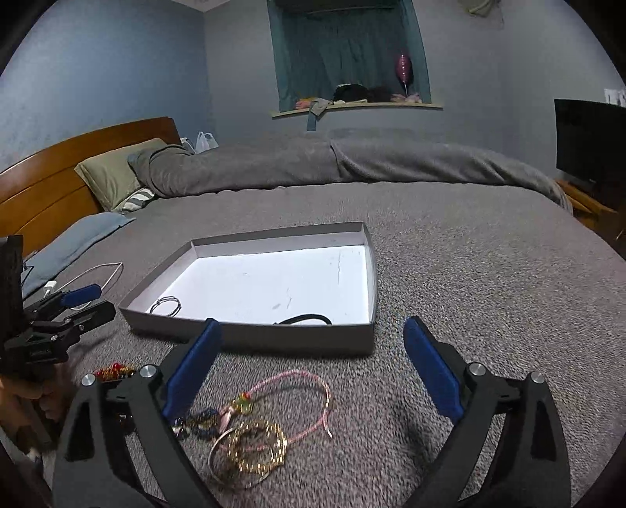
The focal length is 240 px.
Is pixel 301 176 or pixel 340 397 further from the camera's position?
pixel 301 176

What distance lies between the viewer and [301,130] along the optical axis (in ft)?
6.810

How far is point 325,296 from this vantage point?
0.828ft

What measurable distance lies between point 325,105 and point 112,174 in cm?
182.9

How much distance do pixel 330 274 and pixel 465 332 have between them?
166 mm

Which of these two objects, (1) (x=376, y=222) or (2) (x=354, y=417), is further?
(1) (x=376, y=222)

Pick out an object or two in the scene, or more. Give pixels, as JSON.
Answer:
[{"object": "silver bangle", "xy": [166, 304]}, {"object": "black band", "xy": [308, 317]}, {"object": "pink cord bracelet", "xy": [304, 402]}]

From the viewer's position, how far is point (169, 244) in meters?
0.477

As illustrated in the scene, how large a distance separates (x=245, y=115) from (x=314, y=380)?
253.9 centimetres

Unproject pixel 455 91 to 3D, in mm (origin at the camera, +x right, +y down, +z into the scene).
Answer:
(1318, -1499, 1504)

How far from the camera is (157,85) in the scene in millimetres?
1302

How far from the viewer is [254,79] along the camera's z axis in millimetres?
1867

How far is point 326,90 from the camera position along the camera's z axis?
225.0 cm

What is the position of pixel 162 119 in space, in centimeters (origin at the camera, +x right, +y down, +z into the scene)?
(-115.8, -107.5, 140.6)

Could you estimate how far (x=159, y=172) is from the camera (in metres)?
0.985

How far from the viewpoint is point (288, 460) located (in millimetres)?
107

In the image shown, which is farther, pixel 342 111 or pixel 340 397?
pixel 342 111

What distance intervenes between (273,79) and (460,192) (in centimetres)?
217.8
